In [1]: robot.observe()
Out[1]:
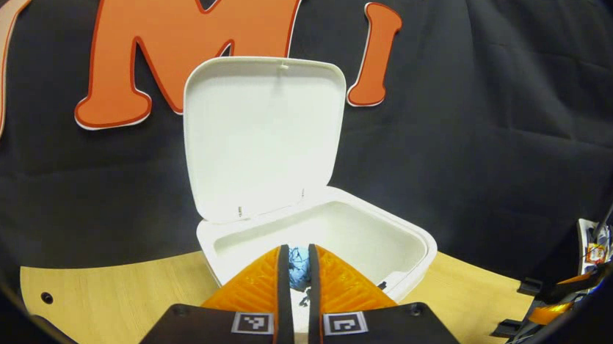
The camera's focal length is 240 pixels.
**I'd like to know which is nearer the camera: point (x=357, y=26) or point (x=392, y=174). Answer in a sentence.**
Of point (x=357, y=26) and point (x=392, y=174), nearest the camera position is point (x=357, y=26).

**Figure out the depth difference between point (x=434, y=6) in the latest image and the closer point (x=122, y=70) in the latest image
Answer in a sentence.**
Along the optical axis, point (x=434, y=6) in the latest image is offset behind point (x=122, y=70) in the latest image by 27.1 centimetres.

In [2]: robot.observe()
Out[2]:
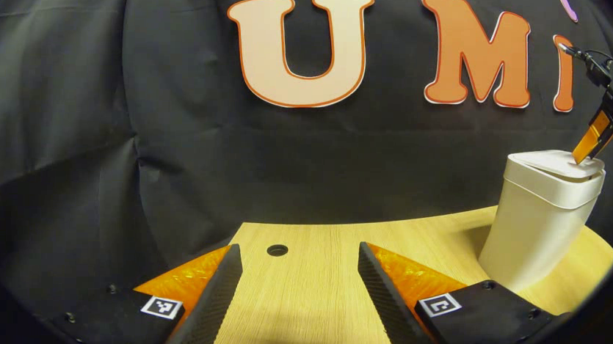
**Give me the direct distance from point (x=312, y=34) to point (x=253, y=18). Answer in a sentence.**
A string stretched from point (x=312, y=34) to point (x=253, y=18) would measure 13.7 centimetres.

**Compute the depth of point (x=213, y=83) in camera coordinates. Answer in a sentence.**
The camera is separated from point (x=213, y=83) by 48.2 centimetres.

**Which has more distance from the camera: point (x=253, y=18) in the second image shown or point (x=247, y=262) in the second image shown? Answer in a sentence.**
Of point (x=247, y=262) in the second image shown and point (x=253, y=18) in the second image shown, the one farther from the camera is point (x=247, y=262) in the second image shown.

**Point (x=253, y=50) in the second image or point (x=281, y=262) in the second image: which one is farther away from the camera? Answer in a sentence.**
For point (x=253, y=50) in the second image versus point (x=281, y=262) in the second image, the deeper object is point (x=281, y=262) in the second image.

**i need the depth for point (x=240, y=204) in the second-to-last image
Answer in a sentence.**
Point (x=240, y=204) in the second-to-last image sits 26.1 centimetres from the camera.

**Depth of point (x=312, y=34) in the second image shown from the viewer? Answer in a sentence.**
From the lens, point (x=312, y=34) in the second image shown is about 40.8 centimetres away.

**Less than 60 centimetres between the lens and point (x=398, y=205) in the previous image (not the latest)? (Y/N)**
N

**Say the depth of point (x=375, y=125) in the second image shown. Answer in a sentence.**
The scene depth at point (x=375, y=125) in the second image shown is 50.4 centimetres.

